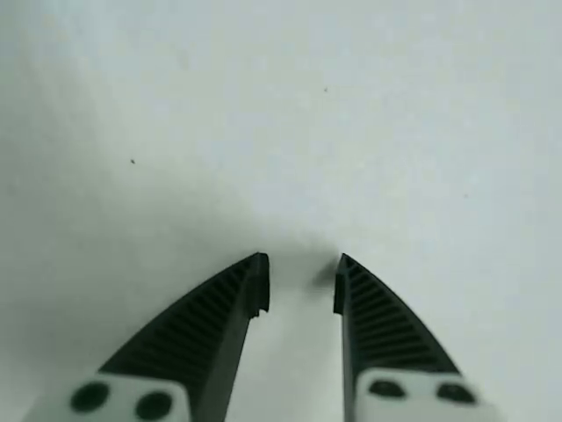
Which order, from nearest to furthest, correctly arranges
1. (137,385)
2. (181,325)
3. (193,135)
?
1. (137,385)
2. (181,325)
3. (193,135)

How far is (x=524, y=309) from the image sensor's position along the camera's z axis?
15.1 centimetres

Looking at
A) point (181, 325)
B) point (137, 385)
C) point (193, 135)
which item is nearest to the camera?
point (137, 385)

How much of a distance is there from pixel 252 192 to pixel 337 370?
0.07m

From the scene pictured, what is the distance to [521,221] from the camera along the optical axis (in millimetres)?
140

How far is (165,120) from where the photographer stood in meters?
0.11

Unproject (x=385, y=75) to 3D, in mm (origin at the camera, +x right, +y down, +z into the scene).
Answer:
(29, -42, 121)

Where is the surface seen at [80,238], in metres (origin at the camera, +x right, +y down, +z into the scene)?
(-0.062, 0.008, 0.118)

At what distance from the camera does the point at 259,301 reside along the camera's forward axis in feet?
0.40

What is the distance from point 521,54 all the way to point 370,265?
0.08 metres

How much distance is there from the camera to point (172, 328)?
9.5 cm

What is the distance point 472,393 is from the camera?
76 mm

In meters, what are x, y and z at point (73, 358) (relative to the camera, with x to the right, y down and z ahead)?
(-0.069, 0.047, 0.126)

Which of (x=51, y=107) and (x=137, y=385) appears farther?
(x=51, y=107)

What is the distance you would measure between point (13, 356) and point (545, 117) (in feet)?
0.62

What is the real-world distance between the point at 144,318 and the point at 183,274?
0.064ft

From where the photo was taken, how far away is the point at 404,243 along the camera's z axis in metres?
0.14

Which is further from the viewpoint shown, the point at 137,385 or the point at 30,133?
the point at 30,133

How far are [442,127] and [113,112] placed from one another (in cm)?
10.0

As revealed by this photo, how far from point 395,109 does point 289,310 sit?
75mm

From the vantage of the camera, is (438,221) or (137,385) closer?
(137,385)

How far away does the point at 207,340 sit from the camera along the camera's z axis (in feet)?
0.30

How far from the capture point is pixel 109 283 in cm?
12.3
